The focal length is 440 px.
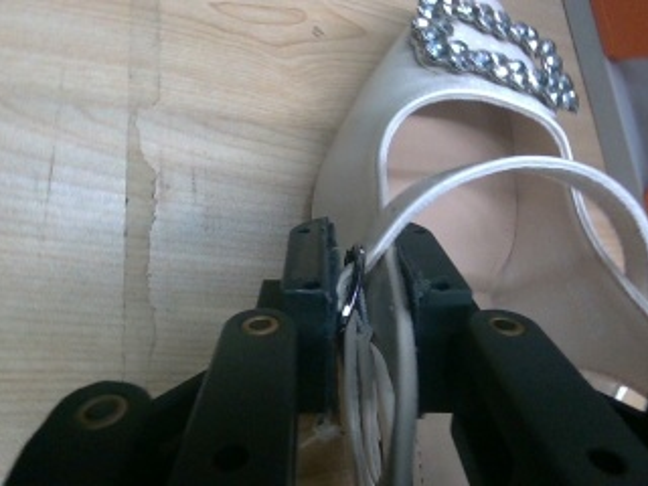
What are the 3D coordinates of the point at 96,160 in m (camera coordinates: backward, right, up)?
(-0.131, -0.069, 0.025)

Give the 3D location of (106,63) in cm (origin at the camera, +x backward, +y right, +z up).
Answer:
(-14.1, -7.1, 5.8)

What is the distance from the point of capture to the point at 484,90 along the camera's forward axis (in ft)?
0.455

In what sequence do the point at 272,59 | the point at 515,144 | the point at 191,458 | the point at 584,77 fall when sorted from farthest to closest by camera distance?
the point at 584,77, the point at 515,144, the point at 272,59, the point at 191,458

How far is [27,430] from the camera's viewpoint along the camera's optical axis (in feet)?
0.356

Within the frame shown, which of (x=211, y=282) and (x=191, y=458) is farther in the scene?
(x=211, y=282)

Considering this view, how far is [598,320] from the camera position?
12.1cm

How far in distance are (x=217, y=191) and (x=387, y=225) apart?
0.227ft

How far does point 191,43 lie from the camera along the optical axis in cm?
15.3

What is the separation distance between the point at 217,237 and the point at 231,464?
94mm

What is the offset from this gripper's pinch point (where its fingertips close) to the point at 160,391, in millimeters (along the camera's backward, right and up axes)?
(-7, -53, -34)

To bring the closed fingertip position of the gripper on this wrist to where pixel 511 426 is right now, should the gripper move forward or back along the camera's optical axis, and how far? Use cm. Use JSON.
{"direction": "back", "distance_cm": 5.7}

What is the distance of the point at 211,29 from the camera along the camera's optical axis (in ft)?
0.516

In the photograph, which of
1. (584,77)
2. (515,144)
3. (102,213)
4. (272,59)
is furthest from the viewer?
(584,77)

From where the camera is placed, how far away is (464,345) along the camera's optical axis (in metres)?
0.073

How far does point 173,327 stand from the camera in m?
0.126

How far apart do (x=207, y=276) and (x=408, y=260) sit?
7.0 cm

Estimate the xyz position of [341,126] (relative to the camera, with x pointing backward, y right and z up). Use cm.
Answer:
(-15.8, 0.6, 4.2)

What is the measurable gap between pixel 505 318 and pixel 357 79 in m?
0.126

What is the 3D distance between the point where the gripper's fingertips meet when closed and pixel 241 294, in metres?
0.040

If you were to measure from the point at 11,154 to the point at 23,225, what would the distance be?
2.2 cm

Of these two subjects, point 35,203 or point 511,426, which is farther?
point 35,203

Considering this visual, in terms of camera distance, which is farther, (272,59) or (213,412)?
(272,59)

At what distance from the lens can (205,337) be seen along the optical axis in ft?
0.422

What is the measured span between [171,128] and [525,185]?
13.2cm

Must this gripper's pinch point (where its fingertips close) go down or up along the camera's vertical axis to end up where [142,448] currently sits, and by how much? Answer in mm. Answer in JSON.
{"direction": "down", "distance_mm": 19}

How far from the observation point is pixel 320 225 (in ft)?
0.341
